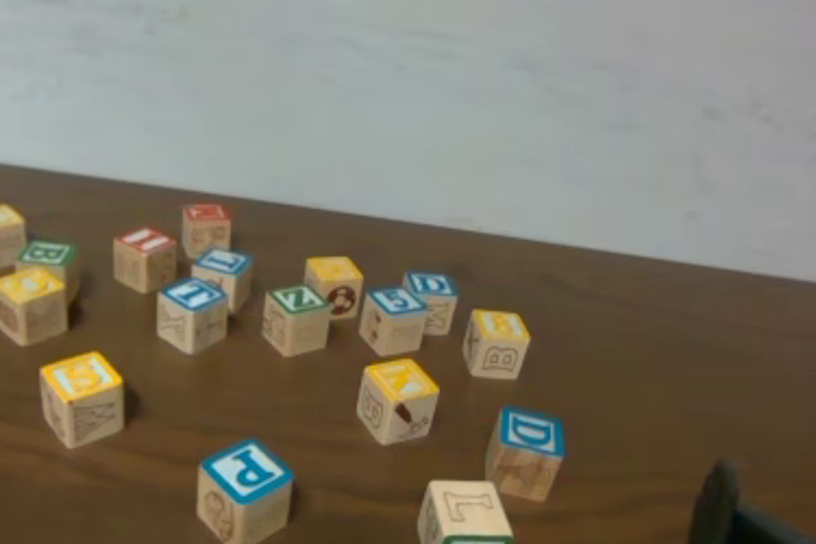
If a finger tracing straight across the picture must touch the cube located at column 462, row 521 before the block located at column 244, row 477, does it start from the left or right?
right
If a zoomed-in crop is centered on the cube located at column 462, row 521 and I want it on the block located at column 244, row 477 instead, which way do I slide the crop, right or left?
left
